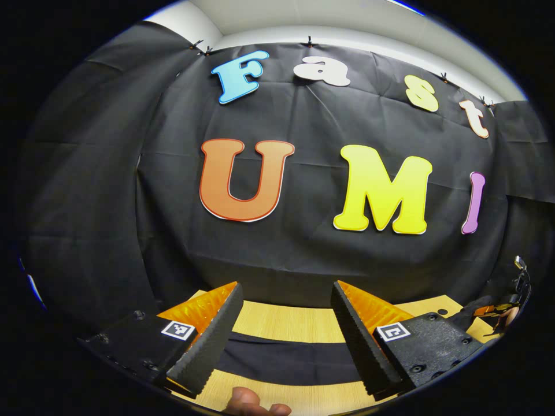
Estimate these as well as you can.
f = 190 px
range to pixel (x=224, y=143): 59.0 centimeters
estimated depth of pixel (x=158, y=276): 64.8 centimeters
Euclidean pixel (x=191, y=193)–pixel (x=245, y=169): 21.6 centimeters
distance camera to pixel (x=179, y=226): 59.1 centimeters
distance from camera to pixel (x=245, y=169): 57.9 centimeters
